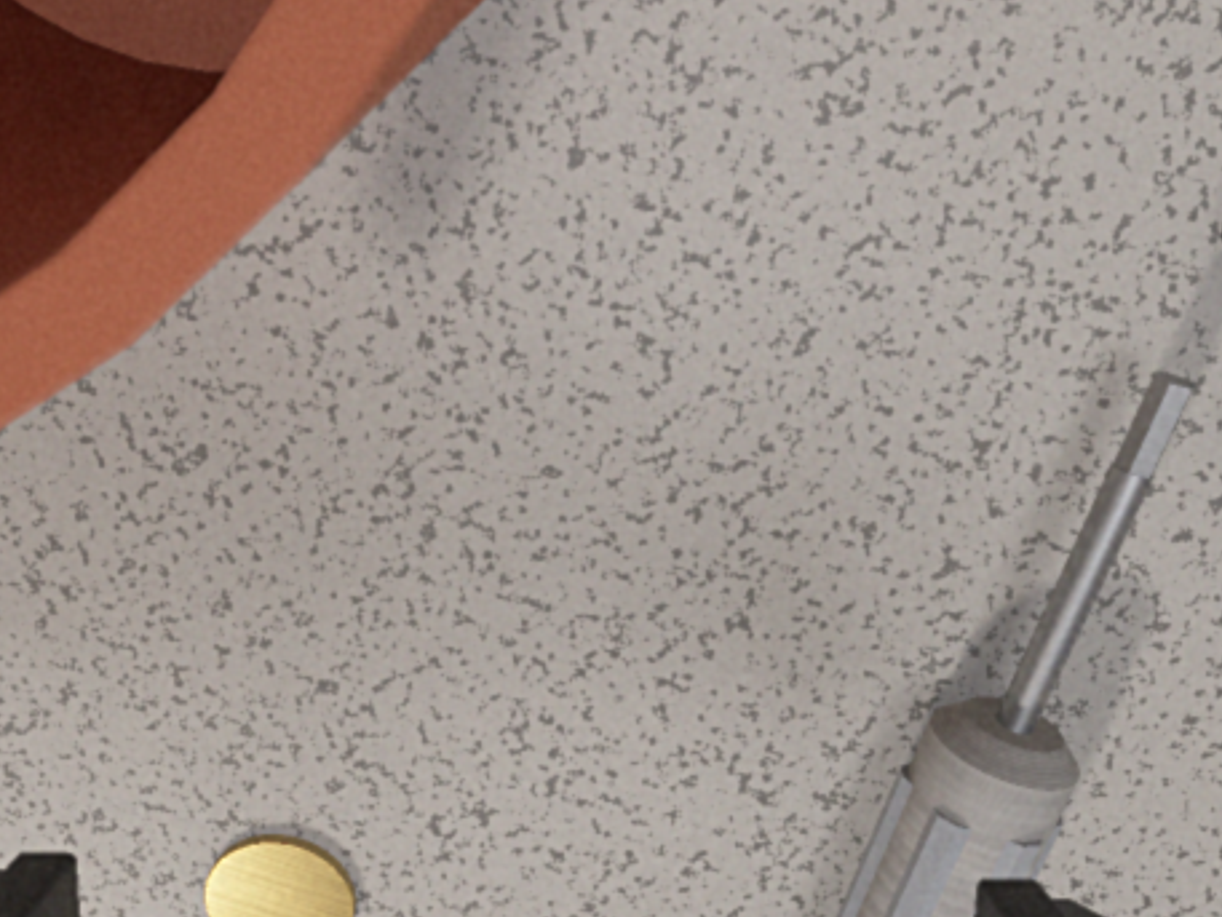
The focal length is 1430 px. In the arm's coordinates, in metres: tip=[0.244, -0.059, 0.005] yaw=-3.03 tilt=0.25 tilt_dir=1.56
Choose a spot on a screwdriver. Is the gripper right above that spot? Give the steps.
Screwdriver: pixel (931, 864)
Going straight down, the gripper lands at: (541, 653)
Error right in the picture ~ 0.045 m
Error up in the picture ~ -0.016 m
Picture right, in the arm's axes = (cos(yaw), sin(yaw)) = (cos(-3.03), sin(-3.03)) = (-0.994, -0.111)
Picture up, in the arm's axes = (-sin(yaw), cos(yaw)) = (0.111, -0.994)
Move = error right * picture right + error up * picture up = 0.045 * (-0.994, -0.111) + (-0.016) * (0.111, -0.994) = (-0.047, 0.011) m
Goal = tip + move = (0.244, -0.059) + (-0.047, 0.011) = (0.197, -0.048) m
Distance to move = sqrt((-0.047)**2 + 0.011**2) = 0.048 m
Lined up (within 0.02 m)? 0.048 >= 0.02, so no
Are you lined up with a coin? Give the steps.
Coin: pixel (282, 899)
Going straight down, the gripper lands at: (541, 653)
Error right in the picture ~ -0.033 m
Error up in the picture ~ -0.038 m
Picture right, in the arm's axes = (cos(yaw), sin(yaw)) = (cos(-3.03), sin(-3.03)) = (-0.994, -0.111)
Picture up, in the arm's axes = (-sin(yaw), cos(yaw)) = (0.111, -0.994)
Move = error right * picture right + error up * picture up = -0.033 * (-0.994, -0.111) + (-0.038) * (0.111, -0.994) = (0.029, 0.041) m
Goal = tip + move = (0.244, -0.059) + (0.029, 0.041) = (0.273, -0.018) m
Distance to move = sqrt(0.029**2 + 0.041**2) = 0.050 m
Lined up (within 0.02 m)? 0.050 >= 0.02, so no
